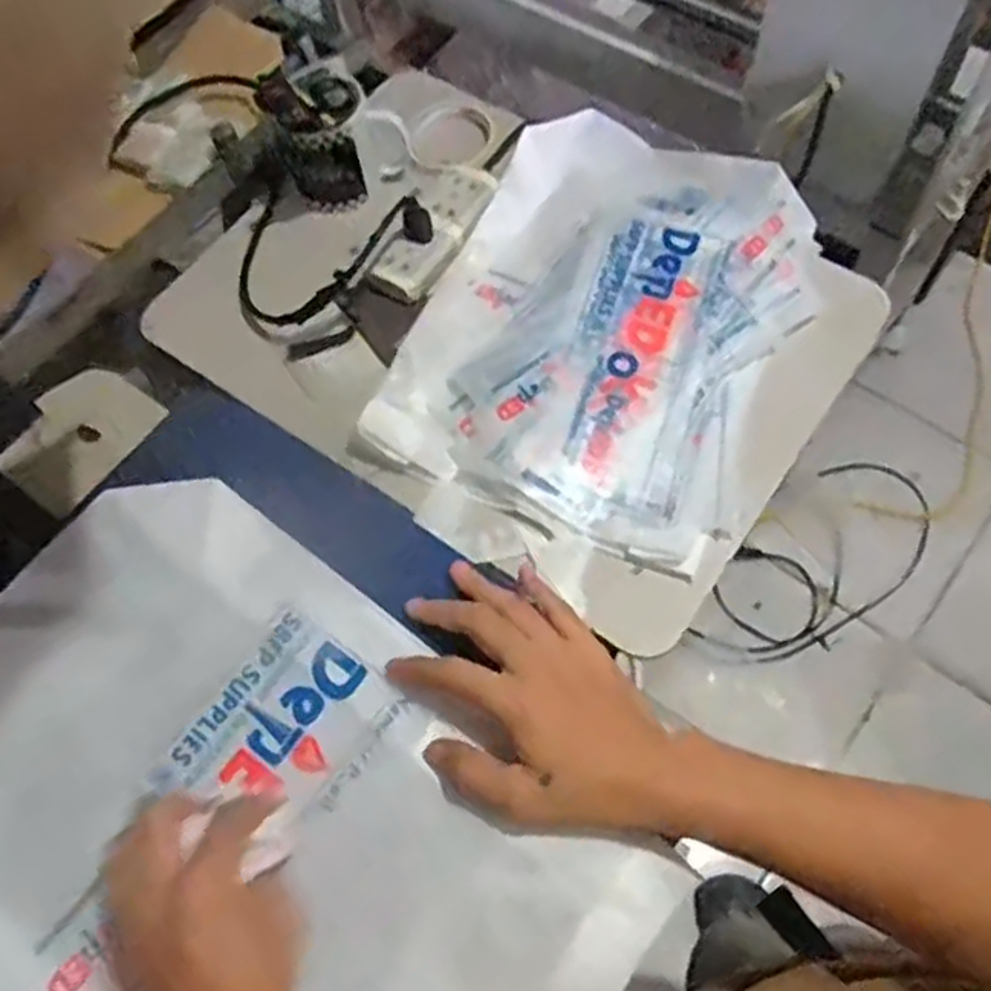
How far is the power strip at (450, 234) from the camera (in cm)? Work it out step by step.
Endpoints: (470, 168), (393, 294)
Physical size ~ 13.4 cm
Apparent size = sqrt((470 - 393)**2 + (294 - 168)**2) = 148 px
Focal length ~ 890 px
Depth = focal length * physical size / apparent size = 890 * 13.4 / 148 = 80.6 cm
